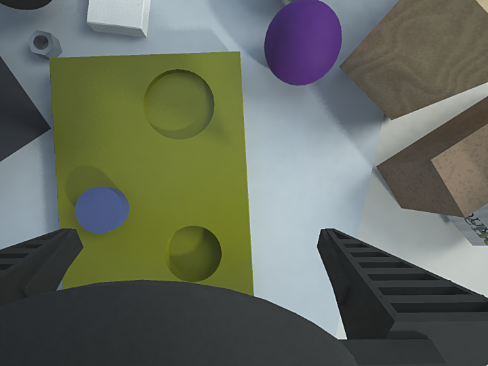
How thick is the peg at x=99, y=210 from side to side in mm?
24
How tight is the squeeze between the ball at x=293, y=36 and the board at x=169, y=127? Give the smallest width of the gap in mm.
13
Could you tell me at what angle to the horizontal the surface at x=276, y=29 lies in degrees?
52
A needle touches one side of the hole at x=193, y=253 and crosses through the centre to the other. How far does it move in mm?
31
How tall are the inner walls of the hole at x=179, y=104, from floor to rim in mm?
4
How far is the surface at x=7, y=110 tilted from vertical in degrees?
0
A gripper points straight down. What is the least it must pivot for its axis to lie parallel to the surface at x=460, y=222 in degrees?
0
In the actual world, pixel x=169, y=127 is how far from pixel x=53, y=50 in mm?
80
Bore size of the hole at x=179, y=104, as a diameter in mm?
38
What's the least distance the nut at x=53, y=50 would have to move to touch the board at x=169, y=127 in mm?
8
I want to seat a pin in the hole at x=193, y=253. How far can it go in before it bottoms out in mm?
9
